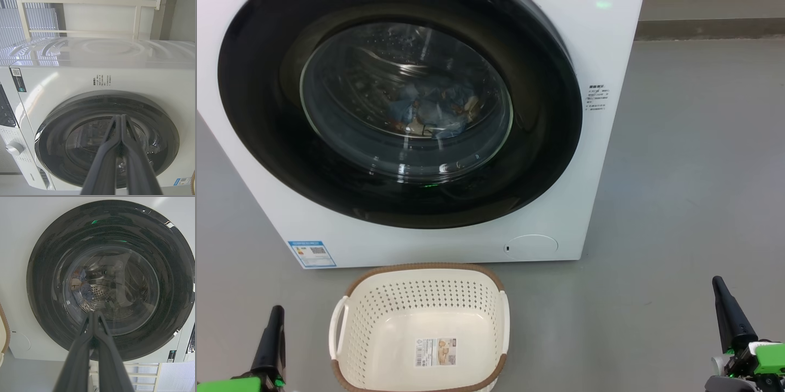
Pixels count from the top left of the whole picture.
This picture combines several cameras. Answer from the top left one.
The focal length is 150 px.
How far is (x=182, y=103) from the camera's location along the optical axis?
14.76 inches

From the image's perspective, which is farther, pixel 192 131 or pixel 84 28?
pixel 84 28

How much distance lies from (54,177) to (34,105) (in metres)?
0.363

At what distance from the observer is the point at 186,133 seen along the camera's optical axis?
0.433m

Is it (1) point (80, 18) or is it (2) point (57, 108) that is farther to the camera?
(1) point (80, 18)

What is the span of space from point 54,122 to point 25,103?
0.098 meters

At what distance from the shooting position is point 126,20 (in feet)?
3.268

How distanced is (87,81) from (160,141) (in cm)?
27.4

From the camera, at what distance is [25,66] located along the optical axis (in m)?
0.364

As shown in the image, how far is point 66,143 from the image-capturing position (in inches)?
19.17

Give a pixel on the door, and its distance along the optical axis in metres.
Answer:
[91, 133], 0.476 metres

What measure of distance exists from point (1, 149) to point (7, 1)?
135.1 centimetres

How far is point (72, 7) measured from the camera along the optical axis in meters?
0.992

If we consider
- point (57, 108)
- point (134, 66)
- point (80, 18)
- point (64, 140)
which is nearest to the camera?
point (134, 66)

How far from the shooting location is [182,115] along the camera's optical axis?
0.396m

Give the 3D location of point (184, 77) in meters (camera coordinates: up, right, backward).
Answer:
(0.049, 0.222, -0.335)

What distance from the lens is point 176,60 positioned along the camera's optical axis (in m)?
0.373

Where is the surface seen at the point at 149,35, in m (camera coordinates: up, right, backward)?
(0.471, 0.399, -1.039)
